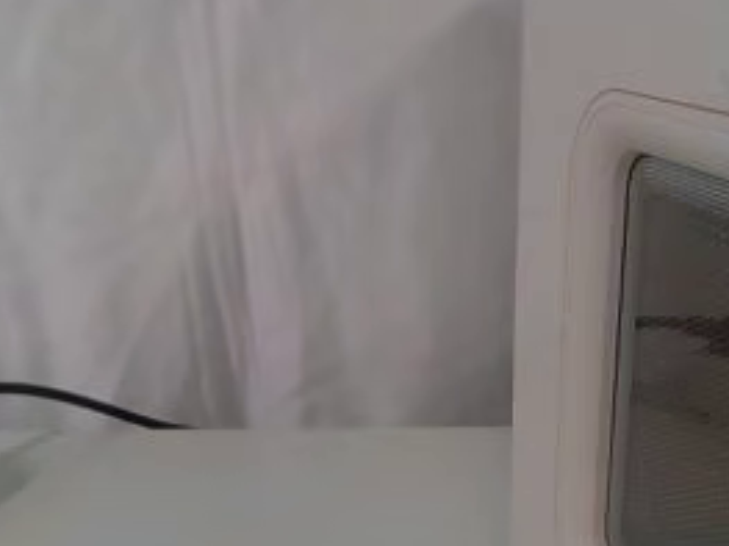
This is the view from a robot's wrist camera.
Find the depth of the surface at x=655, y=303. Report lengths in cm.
28.8 cm.

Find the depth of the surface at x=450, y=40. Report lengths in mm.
647 mm.

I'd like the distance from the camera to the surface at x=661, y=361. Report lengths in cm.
28.6 cm.

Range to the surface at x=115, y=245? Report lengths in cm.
69.2 cm.

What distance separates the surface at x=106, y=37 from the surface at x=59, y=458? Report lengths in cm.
23.6 cm.

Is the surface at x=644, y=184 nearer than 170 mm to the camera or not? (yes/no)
No.

